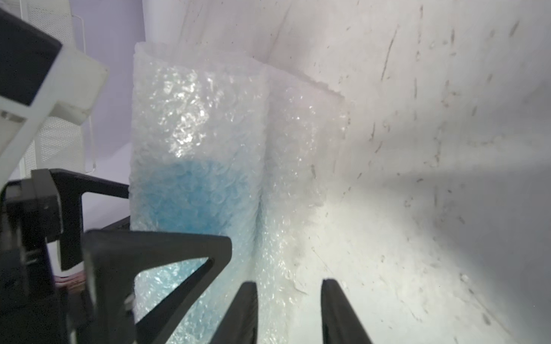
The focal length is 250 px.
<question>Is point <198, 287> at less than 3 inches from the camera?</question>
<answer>Nope</answer>
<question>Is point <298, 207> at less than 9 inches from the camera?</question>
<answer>Yep</answer>
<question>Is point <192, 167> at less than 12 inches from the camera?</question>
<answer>Yep</answer>
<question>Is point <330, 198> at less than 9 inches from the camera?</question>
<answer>Yep</answer>
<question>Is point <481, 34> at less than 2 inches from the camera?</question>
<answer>Nope</answer>
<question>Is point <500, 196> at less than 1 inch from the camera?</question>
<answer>Nope</answer>
